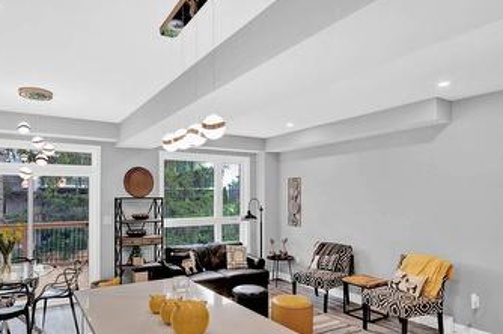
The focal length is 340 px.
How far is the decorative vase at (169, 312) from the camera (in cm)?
173.9
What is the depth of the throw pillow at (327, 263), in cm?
532.4
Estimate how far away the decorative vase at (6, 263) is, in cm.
364.6
